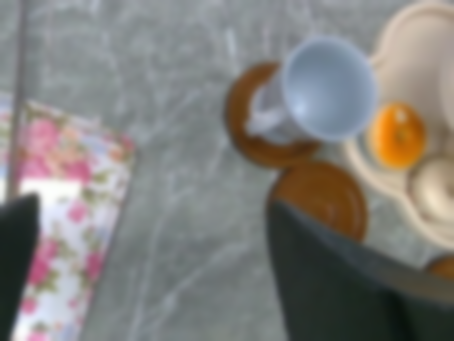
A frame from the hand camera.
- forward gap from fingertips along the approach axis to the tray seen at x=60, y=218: 11.2 cm.
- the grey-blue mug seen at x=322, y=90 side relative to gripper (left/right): Right.
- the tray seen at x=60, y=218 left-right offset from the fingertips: 9.3 cm to the left.
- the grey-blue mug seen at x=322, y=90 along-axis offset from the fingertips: 20.6 cm.
